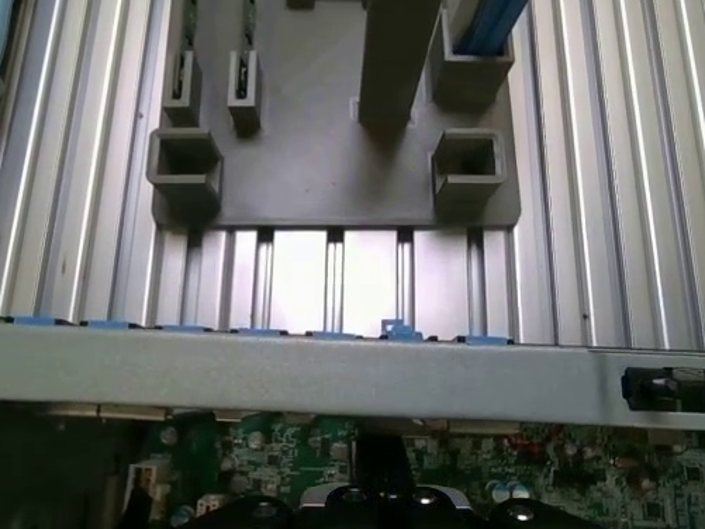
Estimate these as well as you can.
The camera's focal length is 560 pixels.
Operator: Between the spot at (93, 452) and the spot at (66, 125), how far is it? I need it in meters.
Robot: 0.20
Operator: Say whether the spot at (93, 452) is located less than 0.1 m from the camera that shot this. Return a boolean.
Robot: False
Operator: What depth would a depth sensor at the camera report for the spot at (66, 125)? I need it in meters.
Robot: 0.32
Operator: The spot at (152, 356) or the spot at (390, 314): which one is nearer the camera?
Robot: spot at (152, 356)
Operator: please estimate depth for the spot at (638, 448)
I need it in meters.
Robot: 0.27
